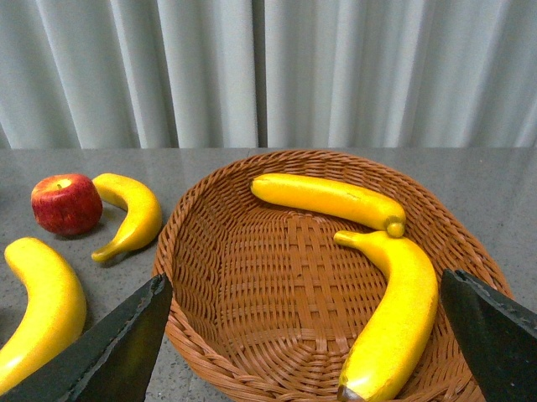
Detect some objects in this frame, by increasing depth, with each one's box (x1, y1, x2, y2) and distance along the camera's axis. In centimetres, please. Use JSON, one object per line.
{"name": "yellow banana", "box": [334, 231, 439, 402], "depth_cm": 20.0}
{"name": "yellow banana", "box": [0, 237, 86, 394], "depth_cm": 23.6}
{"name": "brown wicker basket", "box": [154, 150, 512, 402], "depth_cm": 28.2}
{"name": "yellow banana", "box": [250, 173, 406, 237], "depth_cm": 33.9}
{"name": "yellow banana", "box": [91, 173, 163, 262], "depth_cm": 36.2}
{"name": "red apple", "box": [31, 173, 102, 236], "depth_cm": 36.3}
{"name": "white curtain", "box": [0, 0, 537, 148], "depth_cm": 59.3}

